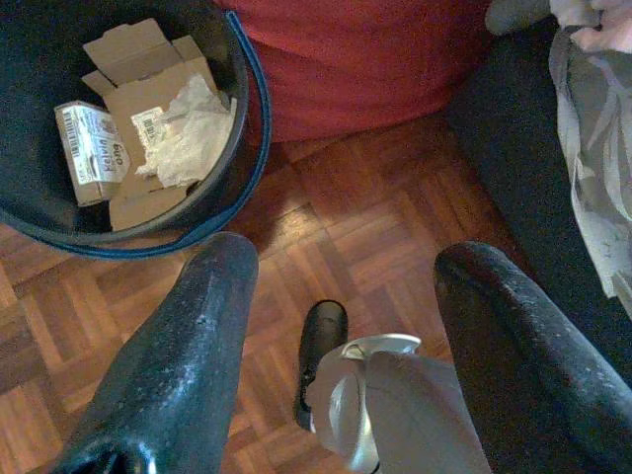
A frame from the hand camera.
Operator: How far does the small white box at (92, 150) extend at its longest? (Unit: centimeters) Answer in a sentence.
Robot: The overall length of the small white box at (92, 150) works out to 12.5 centimeters.
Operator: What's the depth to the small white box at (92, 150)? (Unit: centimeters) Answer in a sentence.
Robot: Relative to the camera, the small white box at (92, 150) sits at a depth of 49.7 centimeters.
